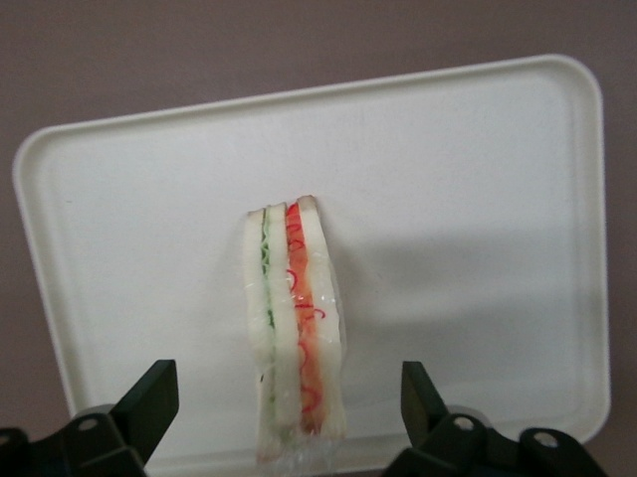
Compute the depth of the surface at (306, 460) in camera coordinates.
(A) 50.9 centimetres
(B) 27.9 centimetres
B

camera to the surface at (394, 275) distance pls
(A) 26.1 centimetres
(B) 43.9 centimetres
A

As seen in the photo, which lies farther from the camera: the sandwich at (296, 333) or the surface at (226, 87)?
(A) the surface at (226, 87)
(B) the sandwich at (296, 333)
A

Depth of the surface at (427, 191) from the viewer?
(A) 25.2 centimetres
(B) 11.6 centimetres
A

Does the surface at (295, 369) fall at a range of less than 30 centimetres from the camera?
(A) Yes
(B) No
A

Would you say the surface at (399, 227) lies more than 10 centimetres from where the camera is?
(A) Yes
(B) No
A

